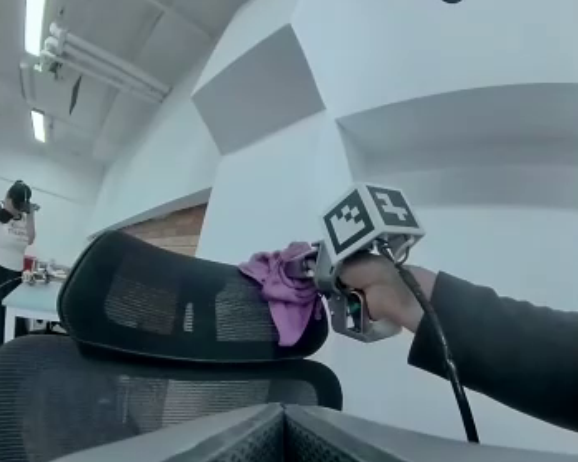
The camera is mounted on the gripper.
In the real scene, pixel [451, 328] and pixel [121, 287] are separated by 36.0 cm, point to point.
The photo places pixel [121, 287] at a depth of 25.3 cm.
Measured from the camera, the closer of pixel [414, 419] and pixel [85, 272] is pixel [85, 272].
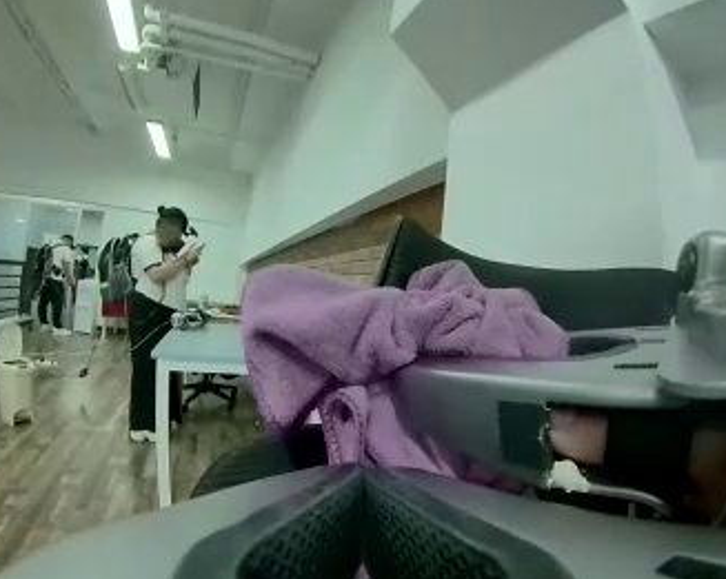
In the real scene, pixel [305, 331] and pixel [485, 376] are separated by 6.3 cm, point to point.
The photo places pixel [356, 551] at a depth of 9.3 cm.
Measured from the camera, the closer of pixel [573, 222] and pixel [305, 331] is pixel [305, 331].
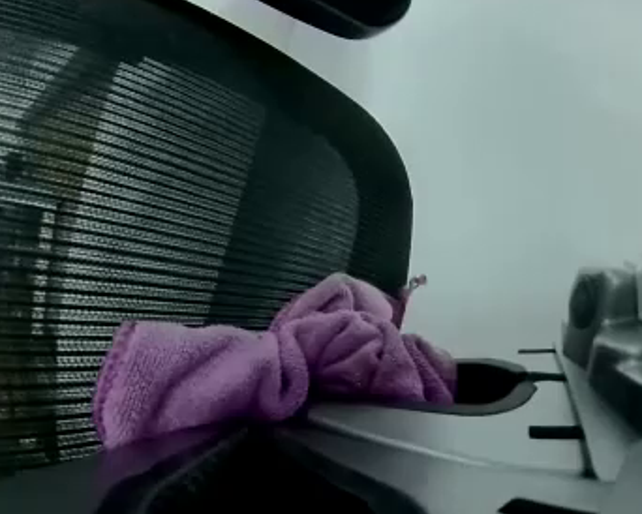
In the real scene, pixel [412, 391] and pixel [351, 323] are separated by 4.2 cm, point to point.
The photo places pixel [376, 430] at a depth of 10.1 cm.
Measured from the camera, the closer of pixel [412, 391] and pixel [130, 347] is pixel [130, 347].
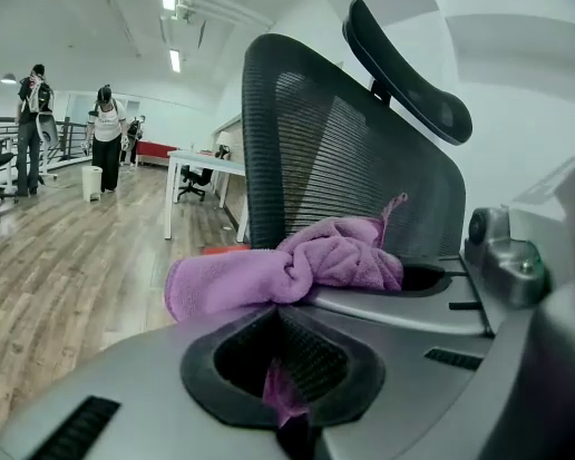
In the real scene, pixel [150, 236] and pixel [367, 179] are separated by 172.6 cm, point to point.
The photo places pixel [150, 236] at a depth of 126.0 cm.
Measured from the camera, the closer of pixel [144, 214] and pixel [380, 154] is pixel [380, 154].
